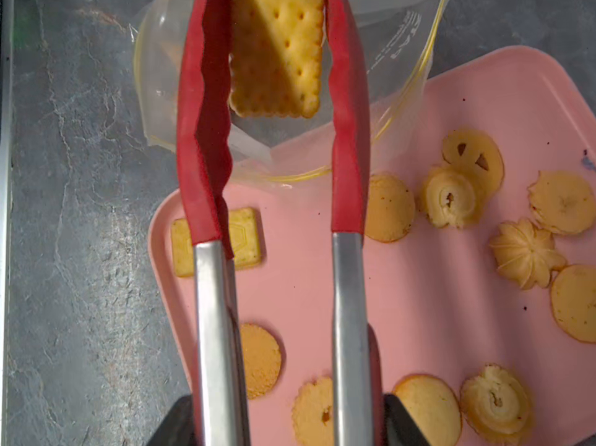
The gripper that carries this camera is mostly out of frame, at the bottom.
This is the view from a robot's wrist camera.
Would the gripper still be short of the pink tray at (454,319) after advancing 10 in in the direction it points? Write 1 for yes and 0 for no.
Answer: 0
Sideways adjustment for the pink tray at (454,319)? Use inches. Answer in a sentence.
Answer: The lateral shift required before the jaws line up with the pink tray at (454,319) is 4.0 in right.
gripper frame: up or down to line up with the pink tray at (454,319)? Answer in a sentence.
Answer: In the end effector's frame, the vertical direction toward the pink tray at (454,319) is down.
